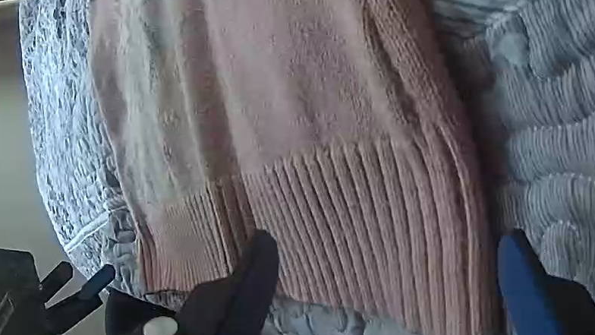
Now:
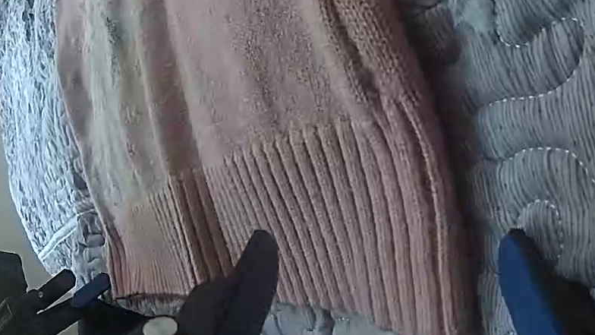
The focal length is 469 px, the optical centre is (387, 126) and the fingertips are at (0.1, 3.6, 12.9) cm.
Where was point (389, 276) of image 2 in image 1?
[422, 285]
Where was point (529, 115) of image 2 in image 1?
[557, 144]
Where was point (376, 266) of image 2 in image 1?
[410, 275]
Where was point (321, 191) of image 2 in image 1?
[359, 203]
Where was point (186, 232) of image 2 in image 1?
[222, 235]
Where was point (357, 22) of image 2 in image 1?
[400, 51]
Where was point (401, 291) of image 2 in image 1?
[432, 299]
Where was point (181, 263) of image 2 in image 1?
[216, 264]
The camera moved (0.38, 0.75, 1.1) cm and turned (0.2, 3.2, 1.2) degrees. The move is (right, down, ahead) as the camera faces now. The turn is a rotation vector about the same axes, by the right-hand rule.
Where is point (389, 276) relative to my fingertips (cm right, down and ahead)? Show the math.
Match in image 1: (422, 285)
Lens distortion: small
Corrected for the turn = (422, 285) rotated by (-0.2, -3.2, -1.2) degrees = (399, 286)
Disparity in x = 399 − 389 = 10 px
Pixels from centre = 399 − 387 = 12 px
Depth = (focal length × move right − pixels from centre × move ahead) ÷ disparity = (469 × 0.38 − 12 × 1.1) ÷ 10 = (178.22 − 13.2) ÷ 10 = 165.02 ÷ 10 = 16.5 cm
Right of the camera ≈ 0.1 cm
Down from the camera ≈ 5.5 cm
From the fingertips = (right, down, depth) − fingertips = (0.1, 5.5, 16.5) − (0.1, 3.6, 12.9) = (0.0, 1.9, 3.6) cm
Is that point where the fingertips would close? no
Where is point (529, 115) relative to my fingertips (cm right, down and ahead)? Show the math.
Match in image 1: (557, 144)
Lens distortion: small
Corrected for the turn = (557, 144) rotated by (-0.2, -3.2, -1.2) degrees = (528, 142)
Disparity in y = 142 − 115 = 27 px
Pixels from centre = 142 − 126 = 16 px
Depth = (focal length × move down − pixels from centre × move ahead) ÷ disparity = (469 × 0.75 − 16 × 1.1) ÷ 27 = (351.75 − 17.6) ÷ 27 = 334.15 ÷ 27 = 12.4 cm
Right of the camera = (x − centre x) × depth ÷ focal length = (529 − 387) × 12.4 ÷ 469 = 3.8 cm
Down from the camera = (y − centre y) × depth ÷ focal length = (115 − 126) × 12.4 ÷ 469 = -0.3 cm
From the fingertips = (right, down, depth) − fingertips = (3.8, -0.3, 12.4) − (0.1, 3.6, 12.9) = (3.7, -3.9, -0.5) cm
Is that point where the fingertips would close? no
